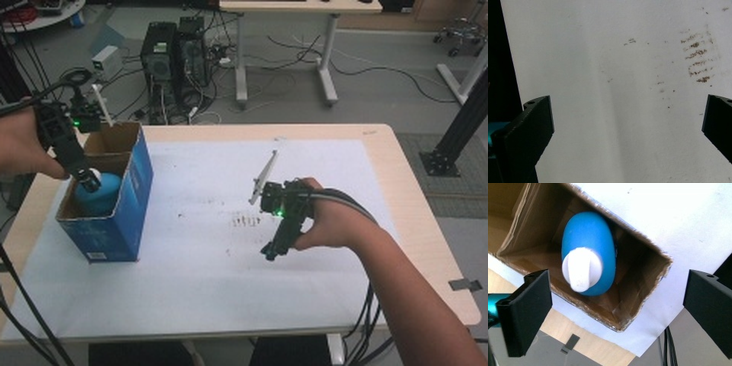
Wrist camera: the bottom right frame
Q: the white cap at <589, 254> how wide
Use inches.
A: Maybe 1.3 inches.
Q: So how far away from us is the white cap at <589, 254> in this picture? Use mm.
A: I'd say 126 millimeters.
